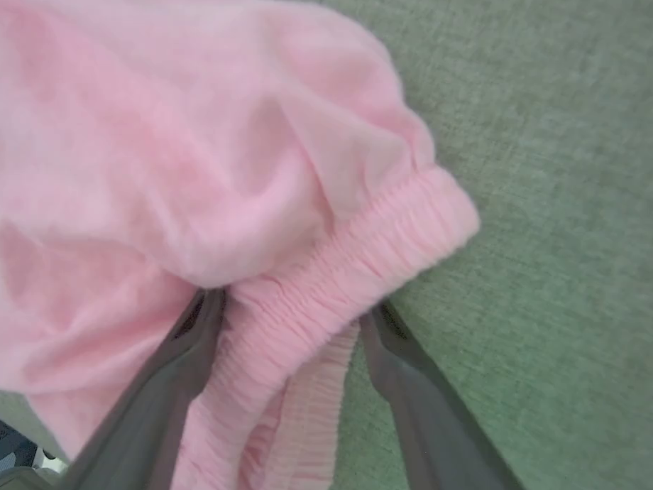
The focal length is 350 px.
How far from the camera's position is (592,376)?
85mm

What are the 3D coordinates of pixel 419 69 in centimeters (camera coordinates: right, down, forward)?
(2.1, -3.9, 8.1)

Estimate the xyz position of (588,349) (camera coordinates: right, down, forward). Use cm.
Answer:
(5.9, 2.4, 8.4)

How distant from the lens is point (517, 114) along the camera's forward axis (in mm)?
79

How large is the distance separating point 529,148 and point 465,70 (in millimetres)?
22

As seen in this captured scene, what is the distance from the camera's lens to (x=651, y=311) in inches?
3.10

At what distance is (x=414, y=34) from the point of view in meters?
0.079

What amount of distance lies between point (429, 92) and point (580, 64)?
0.030 metres

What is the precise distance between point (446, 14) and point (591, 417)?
98mm

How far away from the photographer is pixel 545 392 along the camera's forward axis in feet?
0.289

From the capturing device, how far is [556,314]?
0.278 ft

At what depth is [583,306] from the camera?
83mm

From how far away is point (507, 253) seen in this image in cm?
8.6

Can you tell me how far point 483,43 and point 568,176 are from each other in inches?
1.33

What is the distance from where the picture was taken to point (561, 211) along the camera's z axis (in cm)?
8.0

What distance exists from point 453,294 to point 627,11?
0.068 metres

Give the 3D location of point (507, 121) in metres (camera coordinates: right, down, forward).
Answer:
(0.039, -0.027, 0.080)
